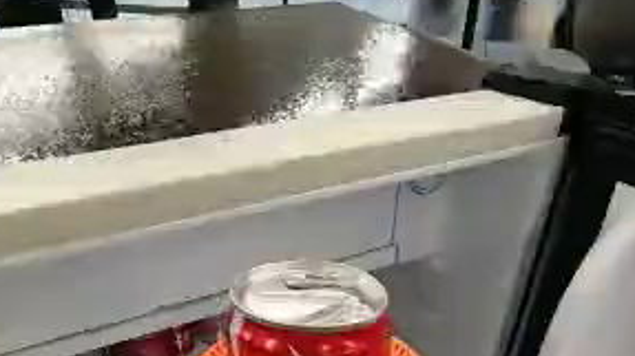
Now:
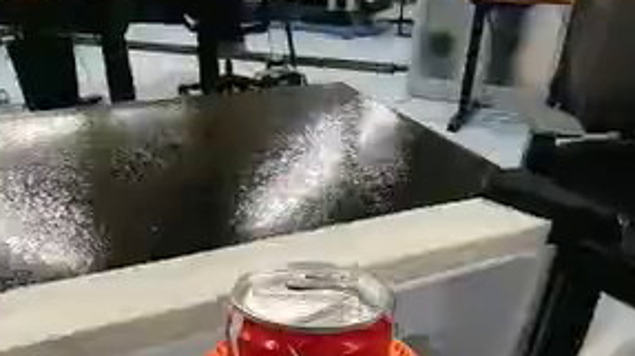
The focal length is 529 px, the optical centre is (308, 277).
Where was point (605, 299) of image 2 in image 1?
[621, 188]
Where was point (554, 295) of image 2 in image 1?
[566, 190]
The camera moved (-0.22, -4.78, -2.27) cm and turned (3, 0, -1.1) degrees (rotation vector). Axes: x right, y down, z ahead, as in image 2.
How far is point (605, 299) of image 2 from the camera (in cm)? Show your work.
Match in image 1: (621, 188)
Lens distortion: small
With the camera's turn undone = (621, 188) rotated by (-3, 0, 1.1) degrees = (620, 222)
Parallax in y = 222 - 299 = -77 px
Pixels from centre = 222 - 277 = -55 px
Depth = (focal length * move down - pixels from centre * move ahead) / parallax = (529 * (-4.78) - (-55) * (-2.27)) / (-77) = (-2528.62 - 124.85) / (-77) = -2653.47 / (-77) = 34.5 cm
